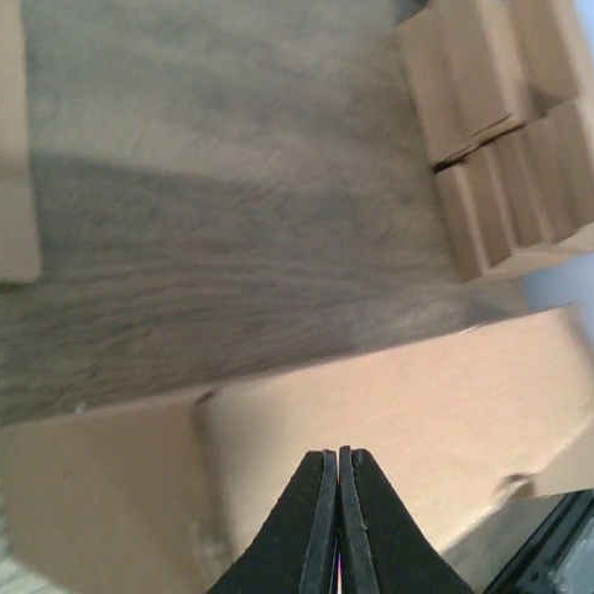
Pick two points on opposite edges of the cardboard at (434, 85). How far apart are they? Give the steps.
Actual size: about 4.9 cm
Endpoints: (410, 92), (450, 82)
Size in the image = sqrt((450 - 410)^2 + (92 - 82)^2) = 41 px
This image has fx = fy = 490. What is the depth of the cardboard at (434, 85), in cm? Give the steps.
Distance from the camera = focal length * actual size / size in the image = 490 * 4.9 / 41 = 58.6 cm
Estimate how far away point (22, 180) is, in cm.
25.3
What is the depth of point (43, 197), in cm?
26.2
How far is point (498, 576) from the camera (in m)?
0.49
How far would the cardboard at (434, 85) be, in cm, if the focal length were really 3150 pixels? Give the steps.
Distance from the camera = focal length * actual size / size in the image = 3150 * 4.9 / 41 = 376.5 cm
